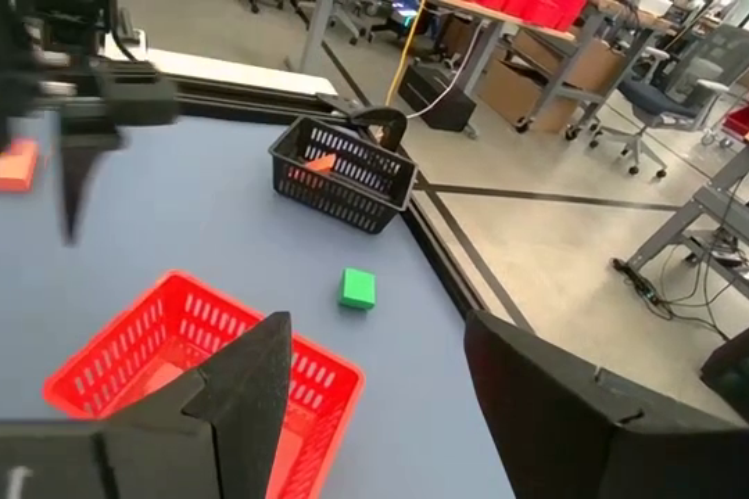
Q1. How far in the gripper's pointing direction does the green block lie beyond the fingertips?
A1. 26.6 cm

